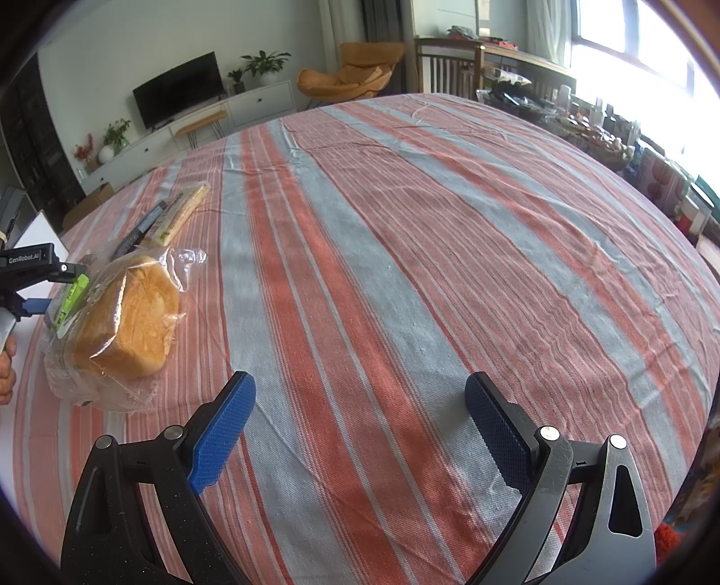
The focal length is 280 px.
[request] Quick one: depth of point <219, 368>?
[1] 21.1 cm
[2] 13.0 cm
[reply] 2
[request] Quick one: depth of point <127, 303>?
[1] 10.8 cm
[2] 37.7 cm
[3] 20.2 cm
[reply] 1
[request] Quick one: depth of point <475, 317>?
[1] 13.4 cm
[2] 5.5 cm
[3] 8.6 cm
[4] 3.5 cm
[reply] 1
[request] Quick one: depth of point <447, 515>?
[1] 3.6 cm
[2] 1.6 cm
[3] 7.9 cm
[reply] 3
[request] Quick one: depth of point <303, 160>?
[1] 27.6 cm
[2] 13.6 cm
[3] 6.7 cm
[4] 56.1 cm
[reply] 1
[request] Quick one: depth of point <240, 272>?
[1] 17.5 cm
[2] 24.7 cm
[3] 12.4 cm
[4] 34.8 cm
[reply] 1
